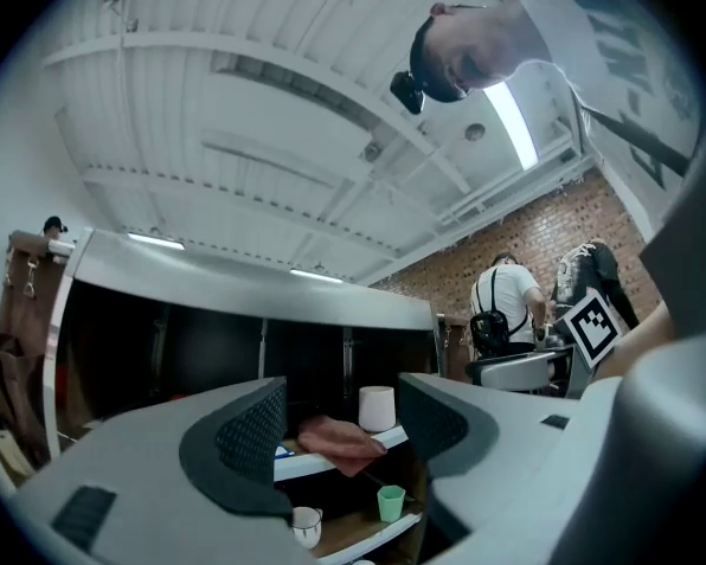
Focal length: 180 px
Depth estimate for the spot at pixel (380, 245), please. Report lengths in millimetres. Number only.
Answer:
3555
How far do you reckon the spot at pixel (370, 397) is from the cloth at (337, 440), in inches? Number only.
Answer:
5.0
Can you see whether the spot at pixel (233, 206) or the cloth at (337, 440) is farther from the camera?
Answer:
spot at pixel (233, 206)
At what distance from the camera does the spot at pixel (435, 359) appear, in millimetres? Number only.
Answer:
434
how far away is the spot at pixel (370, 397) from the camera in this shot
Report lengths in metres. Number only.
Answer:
0.352
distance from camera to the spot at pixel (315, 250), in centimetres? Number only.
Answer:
364.9
